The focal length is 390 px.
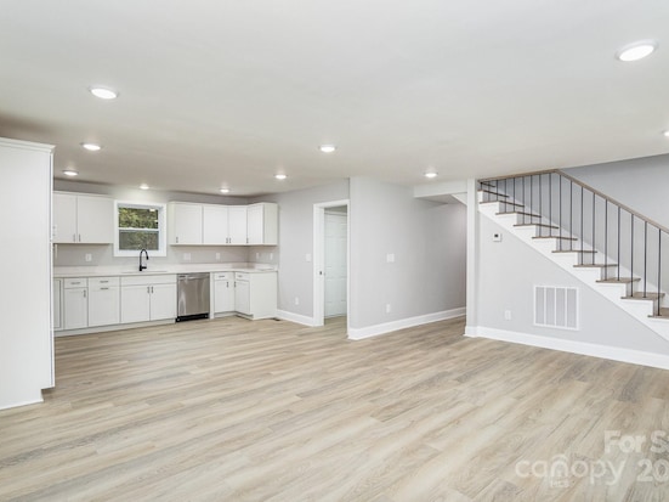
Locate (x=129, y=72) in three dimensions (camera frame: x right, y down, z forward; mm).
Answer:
(-1252, -1091, 2388)

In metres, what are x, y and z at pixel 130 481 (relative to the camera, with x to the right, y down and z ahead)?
(-1.17, 1.33, 2.25)

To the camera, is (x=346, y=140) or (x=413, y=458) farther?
(x=346, y=140)

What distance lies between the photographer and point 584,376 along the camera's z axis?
13.2ft

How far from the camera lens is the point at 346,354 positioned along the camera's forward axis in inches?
193

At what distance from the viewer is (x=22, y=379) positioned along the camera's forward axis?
3335 mm

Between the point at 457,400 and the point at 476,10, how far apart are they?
296cm

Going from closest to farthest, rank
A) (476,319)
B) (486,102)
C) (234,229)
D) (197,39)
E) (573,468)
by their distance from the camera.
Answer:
(197,39), (573,468), (486,102), (476,319), (234,229)

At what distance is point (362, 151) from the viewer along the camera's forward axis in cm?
424

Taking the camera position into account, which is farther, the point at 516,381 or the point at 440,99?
the point at 516,381

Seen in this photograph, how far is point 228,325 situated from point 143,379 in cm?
280

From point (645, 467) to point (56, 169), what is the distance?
22.8ft

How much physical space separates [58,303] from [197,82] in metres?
4.95

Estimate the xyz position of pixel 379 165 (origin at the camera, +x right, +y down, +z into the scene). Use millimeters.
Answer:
(582, -1096, 4979)

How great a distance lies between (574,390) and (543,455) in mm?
1430

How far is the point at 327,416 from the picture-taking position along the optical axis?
311cm

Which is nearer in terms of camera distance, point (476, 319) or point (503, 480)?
point (503, 480)

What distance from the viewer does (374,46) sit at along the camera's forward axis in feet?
6.72

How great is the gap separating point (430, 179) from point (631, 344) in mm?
3308

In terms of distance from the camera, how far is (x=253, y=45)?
2.05m

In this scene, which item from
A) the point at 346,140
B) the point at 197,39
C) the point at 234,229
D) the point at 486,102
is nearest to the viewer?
the point at 197,39

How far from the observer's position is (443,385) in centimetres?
376

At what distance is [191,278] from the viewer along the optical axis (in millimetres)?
7071
